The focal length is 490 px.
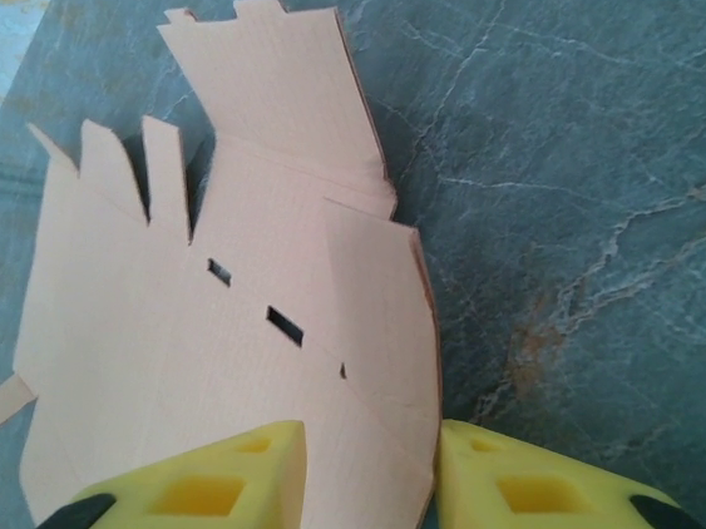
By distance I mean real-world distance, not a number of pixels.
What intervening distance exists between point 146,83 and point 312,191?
15.0 cm

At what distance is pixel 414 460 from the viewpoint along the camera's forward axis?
0.108 m

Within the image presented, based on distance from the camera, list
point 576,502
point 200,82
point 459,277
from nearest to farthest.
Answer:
point 576,502 → point 459,277 → point 200,82

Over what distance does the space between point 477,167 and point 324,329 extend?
5.7 centimetres

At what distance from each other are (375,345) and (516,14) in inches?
3.17

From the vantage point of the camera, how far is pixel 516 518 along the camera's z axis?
59 mm

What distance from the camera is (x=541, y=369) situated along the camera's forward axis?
0.310ft

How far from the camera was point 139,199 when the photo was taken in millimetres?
222

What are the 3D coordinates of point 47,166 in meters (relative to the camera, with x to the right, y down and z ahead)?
(-0.215, -0.069, 0.348)

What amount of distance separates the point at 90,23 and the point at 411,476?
33.1cm

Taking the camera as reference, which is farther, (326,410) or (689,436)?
(326,410)

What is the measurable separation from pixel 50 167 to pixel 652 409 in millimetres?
350

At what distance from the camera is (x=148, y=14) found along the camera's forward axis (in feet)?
0.798

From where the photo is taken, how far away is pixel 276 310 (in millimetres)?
146

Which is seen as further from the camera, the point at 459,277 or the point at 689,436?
the point at 459,277

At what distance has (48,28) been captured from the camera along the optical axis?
0.379 meters

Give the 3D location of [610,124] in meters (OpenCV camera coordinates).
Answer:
(0.048, -0.026, 0.089)

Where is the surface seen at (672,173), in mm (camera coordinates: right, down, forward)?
(55, -15, 81)

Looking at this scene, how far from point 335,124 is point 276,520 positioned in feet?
0.289

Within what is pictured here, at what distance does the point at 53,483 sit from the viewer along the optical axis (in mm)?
273

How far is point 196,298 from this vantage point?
18.0 cm

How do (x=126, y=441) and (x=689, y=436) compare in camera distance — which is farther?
(x=126, y=441)

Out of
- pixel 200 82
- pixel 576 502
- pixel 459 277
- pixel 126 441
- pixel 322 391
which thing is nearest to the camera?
pixel 576 502
